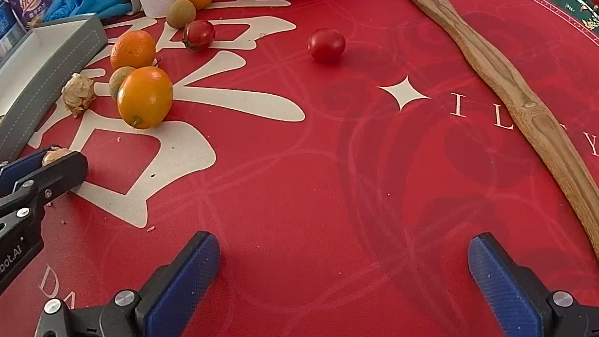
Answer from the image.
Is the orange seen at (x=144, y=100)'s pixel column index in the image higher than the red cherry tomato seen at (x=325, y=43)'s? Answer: no
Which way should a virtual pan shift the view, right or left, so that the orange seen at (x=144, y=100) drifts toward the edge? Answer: right
